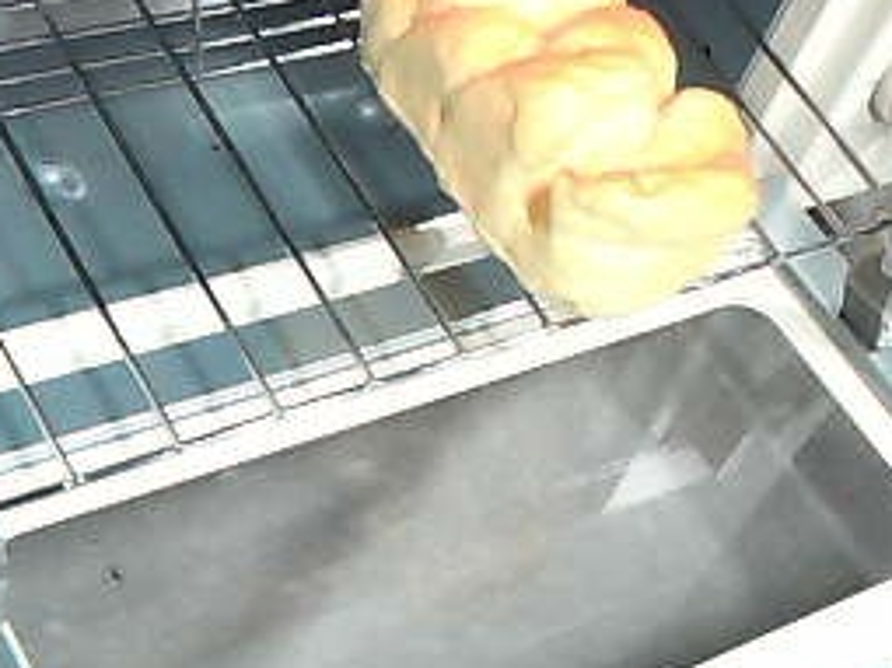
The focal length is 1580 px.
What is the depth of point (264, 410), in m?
0.378
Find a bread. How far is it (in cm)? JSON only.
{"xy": [603, 176], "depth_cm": 33.4}
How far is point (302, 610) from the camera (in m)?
0.390
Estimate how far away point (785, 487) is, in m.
0.451
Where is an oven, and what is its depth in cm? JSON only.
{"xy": [260, 557], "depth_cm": 39.6}
